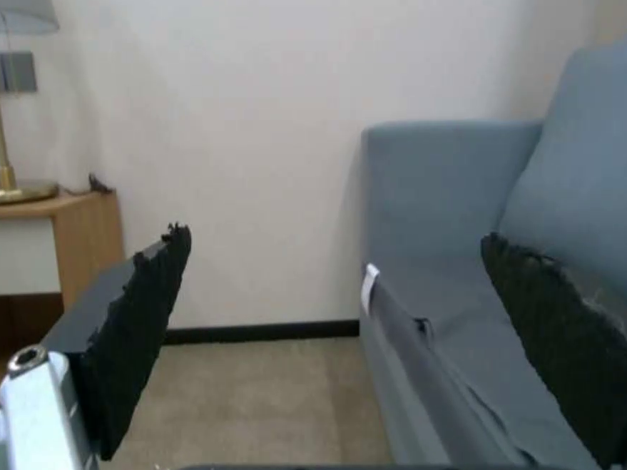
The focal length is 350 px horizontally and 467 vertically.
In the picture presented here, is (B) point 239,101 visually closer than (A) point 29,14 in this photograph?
No

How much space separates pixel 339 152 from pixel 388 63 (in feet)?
0.882

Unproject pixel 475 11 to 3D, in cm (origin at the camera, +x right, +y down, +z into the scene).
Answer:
(52.9, -54.8, 114.3)

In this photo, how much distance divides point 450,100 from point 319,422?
88.5 cm

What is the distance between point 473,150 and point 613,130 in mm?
342

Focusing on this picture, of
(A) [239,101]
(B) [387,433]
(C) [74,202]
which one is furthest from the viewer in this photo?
(A) [239,101]

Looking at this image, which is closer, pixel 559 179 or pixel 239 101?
pixel 559 179

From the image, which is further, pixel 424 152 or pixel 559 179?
pixel 424 152

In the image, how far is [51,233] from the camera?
32.81 inches

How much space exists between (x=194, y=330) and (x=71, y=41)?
0.816m

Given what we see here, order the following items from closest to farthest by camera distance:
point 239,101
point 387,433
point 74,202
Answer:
point 387,433, point 74,202, point 239,101

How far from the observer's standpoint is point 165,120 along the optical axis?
1137 millimetres

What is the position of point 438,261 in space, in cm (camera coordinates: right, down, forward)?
(34.8, 5.6, 97.2)

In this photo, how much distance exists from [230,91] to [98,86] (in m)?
0.426

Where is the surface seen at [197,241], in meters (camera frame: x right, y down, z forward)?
(-0.406, 0.017, 1.207)

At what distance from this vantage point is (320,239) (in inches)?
48.42

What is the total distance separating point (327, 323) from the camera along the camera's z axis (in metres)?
1.274

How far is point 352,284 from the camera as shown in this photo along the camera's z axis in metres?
1.262

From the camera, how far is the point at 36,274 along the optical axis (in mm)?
844

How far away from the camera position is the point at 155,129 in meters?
1.139

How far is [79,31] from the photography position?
1.080 metres

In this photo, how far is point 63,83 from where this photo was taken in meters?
1.100

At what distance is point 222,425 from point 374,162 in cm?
71.0
